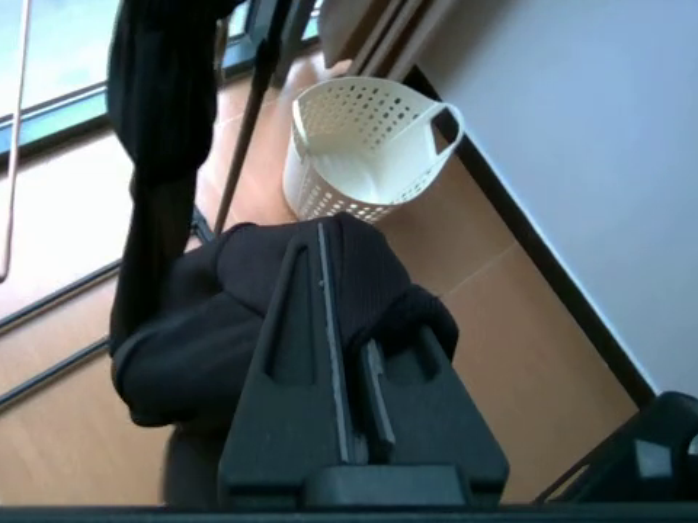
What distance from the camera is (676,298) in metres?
1.424

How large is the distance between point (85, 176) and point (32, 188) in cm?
13.0

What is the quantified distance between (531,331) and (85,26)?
5.300ft

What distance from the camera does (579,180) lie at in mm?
1446

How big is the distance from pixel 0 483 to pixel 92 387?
0.262m

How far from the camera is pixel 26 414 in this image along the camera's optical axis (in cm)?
99.7

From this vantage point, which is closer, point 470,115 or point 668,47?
point 668,47

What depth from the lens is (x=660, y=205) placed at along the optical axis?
52.12 inches

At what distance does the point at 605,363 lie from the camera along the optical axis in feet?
5.485

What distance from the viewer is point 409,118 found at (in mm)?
1322

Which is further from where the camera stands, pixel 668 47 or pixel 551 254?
pixel 551 254

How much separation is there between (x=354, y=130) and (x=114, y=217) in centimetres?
71.1

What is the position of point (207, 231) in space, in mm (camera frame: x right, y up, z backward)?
(-385, 81, -1252)

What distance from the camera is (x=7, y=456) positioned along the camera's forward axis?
962 mm

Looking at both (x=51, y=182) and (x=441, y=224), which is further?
(x=441, y=224)

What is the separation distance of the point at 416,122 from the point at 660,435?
0.971 meters

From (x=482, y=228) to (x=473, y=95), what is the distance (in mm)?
432

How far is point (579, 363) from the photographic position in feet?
5.350

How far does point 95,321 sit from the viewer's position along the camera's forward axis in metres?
1.103

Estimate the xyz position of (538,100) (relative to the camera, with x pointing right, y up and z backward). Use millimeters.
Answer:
(531, 456, -1401)

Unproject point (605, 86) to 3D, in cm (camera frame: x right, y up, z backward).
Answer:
(64.0, 44.1, -126.0)
